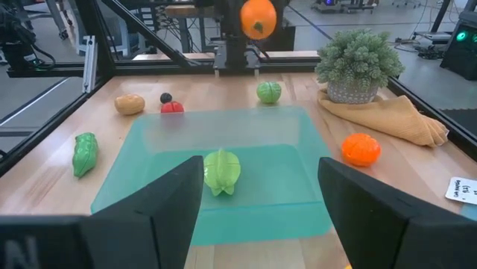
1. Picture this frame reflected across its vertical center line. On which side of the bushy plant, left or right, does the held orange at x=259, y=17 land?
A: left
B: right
B
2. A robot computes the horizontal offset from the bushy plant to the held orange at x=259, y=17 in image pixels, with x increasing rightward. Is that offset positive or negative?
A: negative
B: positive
A
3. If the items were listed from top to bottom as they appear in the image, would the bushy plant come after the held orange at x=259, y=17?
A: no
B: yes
B
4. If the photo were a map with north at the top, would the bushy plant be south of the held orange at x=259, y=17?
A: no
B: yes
B
